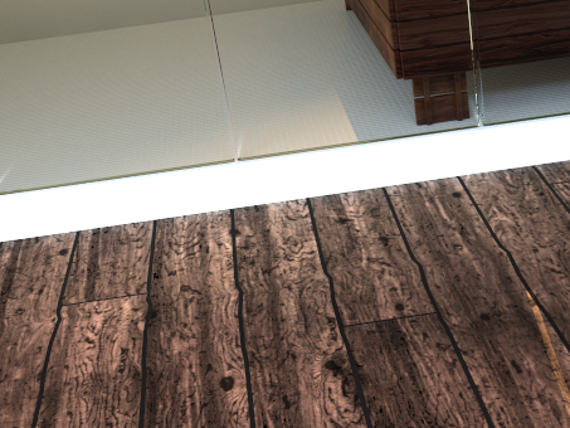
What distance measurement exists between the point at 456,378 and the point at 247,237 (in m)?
0.88

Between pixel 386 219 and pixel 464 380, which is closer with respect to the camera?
pixel 464 380

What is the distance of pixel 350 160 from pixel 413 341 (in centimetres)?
85

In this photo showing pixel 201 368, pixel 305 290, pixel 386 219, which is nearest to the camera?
pixel 201 368

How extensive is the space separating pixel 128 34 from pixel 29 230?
622 mm

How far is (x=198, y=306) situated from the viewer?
2588 millimetres

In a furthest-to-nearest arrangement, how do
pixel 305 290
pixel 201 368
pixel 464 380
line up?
pixel 305 290, pixel 201 368, pixel 464 380

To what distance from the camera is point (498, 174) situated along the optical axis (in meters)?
3.08

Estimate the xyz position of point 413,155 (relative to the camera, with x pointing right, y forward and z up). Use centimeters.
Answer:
(35, 306, 16)

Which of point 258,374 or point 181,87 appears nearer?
point 258,374

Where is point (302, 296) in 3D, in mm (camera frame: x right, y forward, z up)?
(41, 2567, -188)

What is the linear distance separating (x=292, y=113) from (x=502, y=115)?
22.9 inches

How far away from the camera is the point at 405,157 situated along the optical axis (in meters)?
3.06

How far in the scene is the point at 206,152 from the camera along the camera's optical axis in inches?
120

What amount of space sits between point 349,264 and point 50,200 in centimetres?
88

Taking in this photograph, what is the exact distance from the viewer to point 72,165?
303cm

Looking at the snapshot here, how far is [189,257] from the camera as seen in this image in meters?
2.84

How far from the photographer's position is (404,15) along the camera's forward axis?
2914 millimetres

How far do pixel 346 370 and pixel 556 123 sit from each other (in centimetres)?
116

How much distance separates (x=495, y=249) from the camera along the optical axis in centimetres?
266

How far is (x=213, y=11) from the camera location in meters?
2.87

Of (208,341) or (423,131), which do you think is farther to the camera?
(423,131)

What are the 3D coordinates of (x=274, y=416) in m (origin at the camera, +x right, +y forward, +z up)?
(-0.02, 2.14, -0.38)
